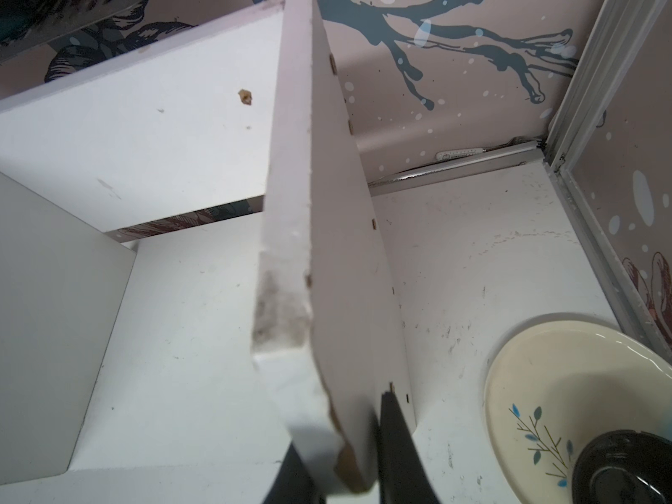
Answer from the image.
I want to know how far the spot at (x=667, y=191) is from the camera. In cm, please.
31.0 centimetres
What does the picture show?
A worn white shelf unit with an upright divider stands on a white surface against a patterned wall, with a cream plate and a dark bowl at the lower right.
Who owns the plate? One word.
Unknown
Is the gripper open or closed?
Can't tell; the panel hides part of it
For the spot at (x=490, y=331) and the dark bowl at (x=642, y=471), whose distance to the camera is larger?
the spot at (x=490, y=331)
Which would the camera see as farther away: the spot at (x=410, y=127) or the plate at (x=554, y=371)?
the spot at (x=410, y=127)
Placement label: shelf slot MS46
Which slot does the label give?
Shelf slot MS46
